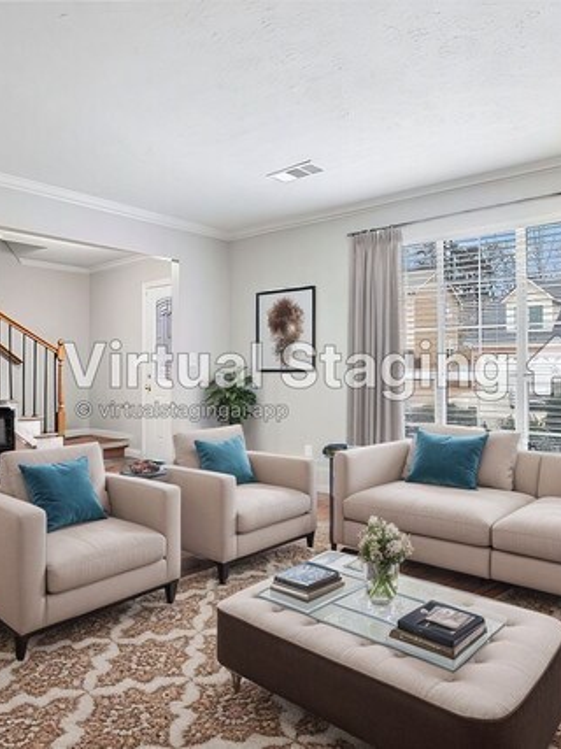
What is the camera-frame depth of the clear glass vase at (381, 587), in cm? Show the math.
Edge pixels: (382, 563), (382, 606)
Real size across the line of sight ≈ 16.8 cm
Apparent size = 606 - 563 = 43 px
Focal length ≈ 560 px
Distance = focal length * real size / apparent size = 560 * 16.8 / 43 = 218.8 cm
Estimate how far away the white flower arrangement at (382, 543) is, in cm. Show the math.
Edge pixels: (358, 547), (413, 547)
Real size across the line of sight ≈ 21.1 cm
Apparent size = 413 - 358 = 55 px
Distance = focal length * real size / apparent size = 560 * 21.1 / 55 = 214.8 cm
